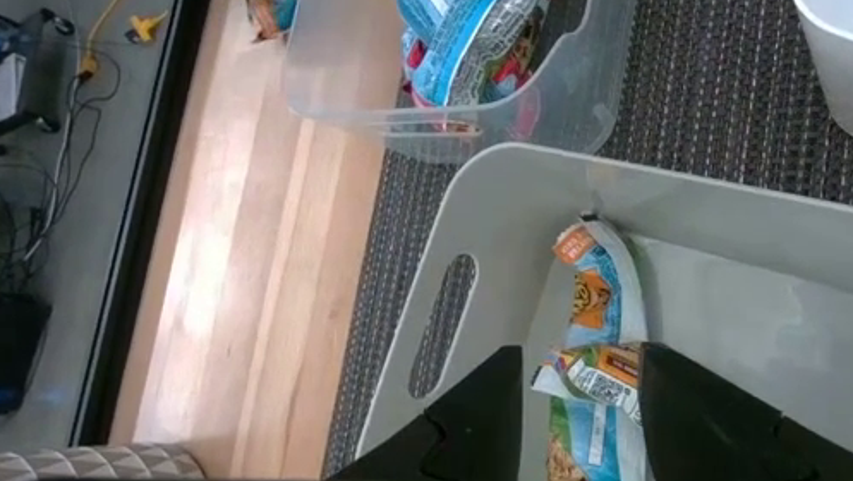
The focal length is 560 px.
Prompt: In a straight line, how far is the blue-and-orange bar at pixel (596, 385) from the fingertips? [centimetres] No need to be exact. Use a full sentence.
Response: Distance from the claw tips to the blue-and-orange bar at pixel (596, 385) is estimated at 9cm.

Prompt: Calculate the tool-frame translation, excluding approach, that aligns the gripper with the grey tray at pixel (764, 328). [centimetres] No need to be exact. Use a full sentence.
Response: The in-plane displacement from the gripper axis to the grey tray at pixel (764, 328) amounts to 9cm to the right and 4cm down.

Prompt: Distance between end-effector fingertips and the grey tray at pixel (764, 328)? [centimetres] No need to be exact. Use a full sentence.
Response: The distance separating the grey tray at pixel (764, 328) from the fingertips is 14cm.

